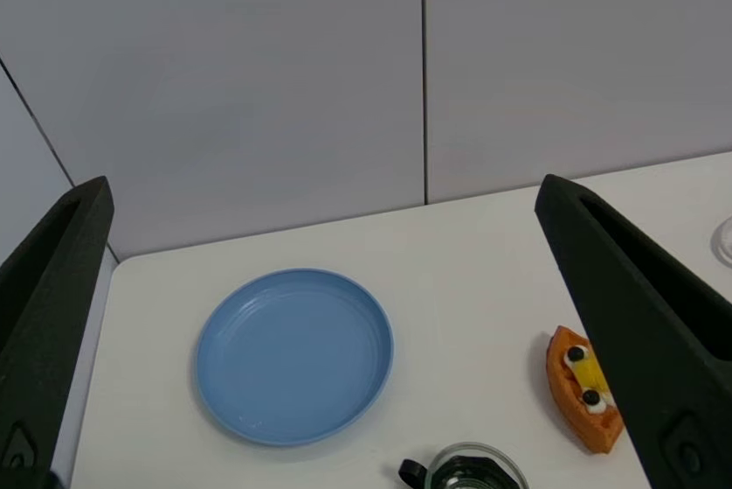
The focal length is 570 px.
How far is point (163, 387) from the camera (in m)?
0.586
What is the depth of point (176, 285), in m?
0.683
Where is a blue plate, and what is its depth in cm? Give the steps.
Pixel: (294, 350)
Opposite edges: (196, 357), (391, 357)
Span in pixels = 391 − 196 = 195 px
Physical span ≈ 19.8 cm
Depth = focal length × physical span ÷ span in pixels = 570 × 19.8 ÷ 195 = 57.9 cm
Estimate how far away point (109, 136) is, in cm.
60.9
